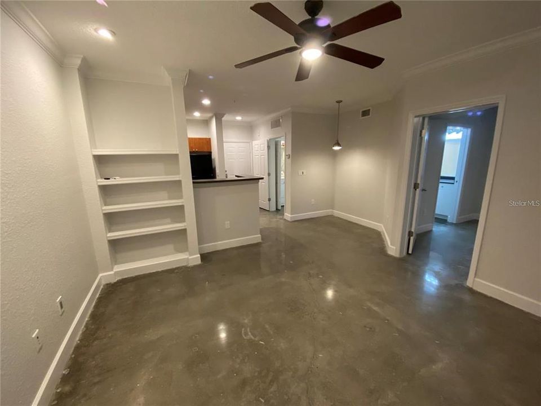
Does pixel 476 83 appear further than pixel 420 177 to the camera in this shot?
No

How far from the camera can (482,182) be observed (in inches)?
192

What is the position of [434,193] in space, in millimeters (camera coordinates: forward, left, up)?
(4281, -3239, 194)

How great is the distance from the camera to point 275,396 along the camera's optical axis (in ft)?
4.62

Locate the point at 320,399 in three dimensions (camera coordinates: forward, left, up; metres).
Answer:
(1.38, -0.32, -1.25)

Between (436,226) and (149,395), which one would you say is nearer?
(149,395)

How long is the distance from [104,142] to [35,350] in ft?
7.31

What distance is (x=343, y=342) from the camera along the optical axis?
5.93ft

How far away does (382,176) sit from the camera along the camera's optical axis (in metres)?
4.31

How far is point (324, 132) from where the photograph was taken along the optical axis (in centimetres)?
514

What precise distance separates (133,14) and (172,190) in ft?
6.44

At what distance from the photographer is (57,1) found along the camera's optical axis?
58.3 inches

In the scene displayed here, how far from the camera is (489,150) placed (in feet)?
15.9

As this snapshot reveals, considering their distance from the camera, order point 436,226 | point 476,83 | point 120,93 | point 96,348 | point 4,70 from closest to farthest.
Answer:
point 4,70 < point 96,348 < point 476,83 < point 120,93 < point 436,226

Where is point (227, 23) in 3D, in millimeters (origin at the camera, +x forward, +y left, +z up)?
(1761, 345, 1451)

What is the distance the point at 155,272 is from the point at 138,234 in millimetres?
585

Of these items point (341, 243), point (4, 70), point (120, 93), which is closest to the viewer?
point (4, 70)

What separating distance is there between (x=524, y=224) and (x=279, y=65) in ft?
9.83

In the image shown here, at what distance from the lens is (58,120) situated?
2033 millimetres

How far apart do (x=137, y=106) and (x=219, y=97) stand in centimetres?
145

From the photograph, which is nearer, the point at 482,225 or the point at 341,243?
the point at 482,225

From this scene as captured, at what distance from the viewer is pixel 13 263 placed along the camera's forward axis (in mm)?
1289

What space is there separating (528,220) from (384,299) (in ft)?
5.07
